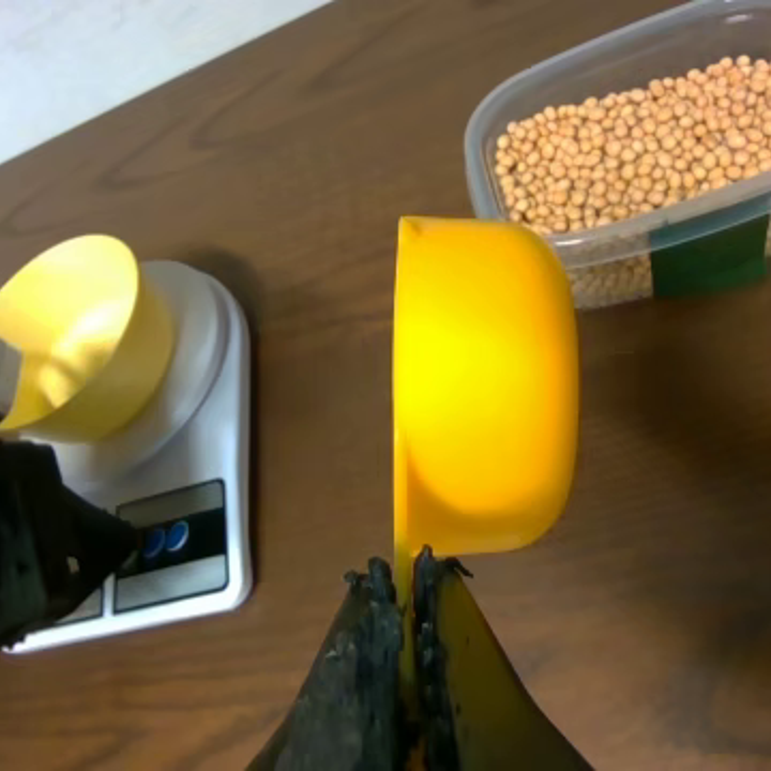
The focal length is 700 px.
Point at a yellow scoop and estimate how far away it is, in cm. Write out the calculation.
Location: (487, 350)
Opposite edges: (395, 406), (577, 406)
Apparent size = 577 - 395 = 182 px
Physical size: about 2.8 cm
Depth = focal length * physical size / apparent size = 700 * 2.8 / 182 = 10.8 cm
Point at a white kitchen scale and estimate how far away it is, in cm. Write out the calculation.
Location: (163, 472)
Opposite edges: (128, 631), (200, 272)
Apparent size = sqrt((200 - 128)^2 + (631 - 272)^2) = 366 px
Physical size: about 20.0 cm
Depth = focal length * physical size / apparent size = 700 * 20.0 / 366 = 38.3 cm
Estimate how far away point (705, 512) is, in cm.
27.5
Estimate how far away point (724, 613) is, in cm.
25.5
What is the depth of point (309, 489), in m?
0.352
